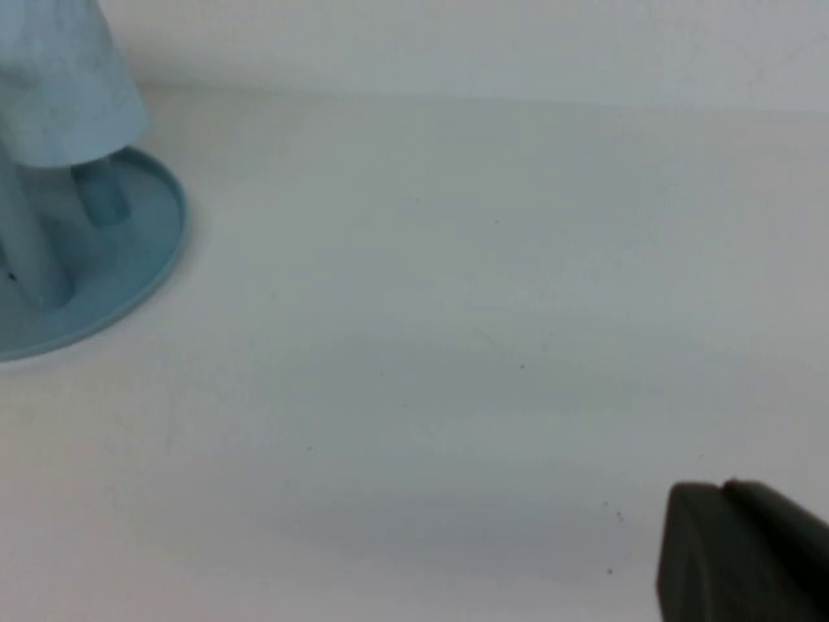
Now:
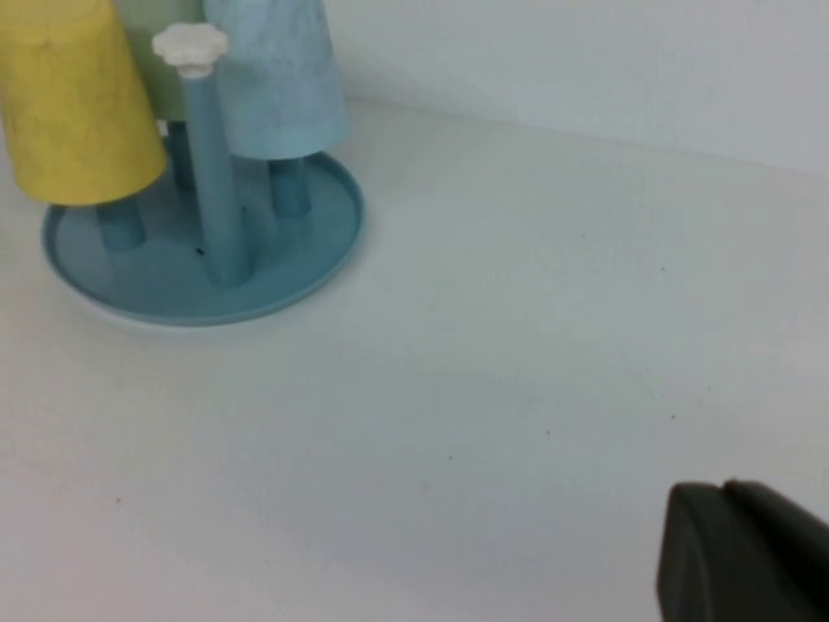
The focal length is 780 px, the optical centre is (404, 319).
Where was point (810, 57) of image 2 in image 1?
out of view
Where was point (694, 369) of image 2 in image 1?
[541, 310]
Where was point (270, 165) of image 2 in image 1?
[72, 171]
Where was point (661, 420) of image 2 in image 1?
[515, 366]
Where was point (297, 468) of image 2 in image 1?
[149, 491]
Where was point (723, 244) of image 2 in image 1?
[554, 181]
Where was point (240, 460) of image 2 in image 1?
[85, 496]
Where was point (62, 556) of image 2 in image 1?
out of view
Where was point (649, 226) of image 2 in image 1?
[481, 174]
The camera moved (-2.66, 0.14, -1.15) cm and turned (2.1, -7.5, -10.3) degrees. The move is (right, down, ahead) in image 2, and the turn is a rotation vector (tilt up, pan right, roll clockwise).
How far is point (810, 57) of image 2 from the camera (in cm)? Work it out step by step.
Same point in image 1: out of view, so can't triangulate
Depth ~ 46.2 cm
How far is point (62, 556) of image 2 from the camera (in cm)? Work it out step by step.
Same point in image 1: out of view, so can't triangulate
Depth ~ 31.0 cm
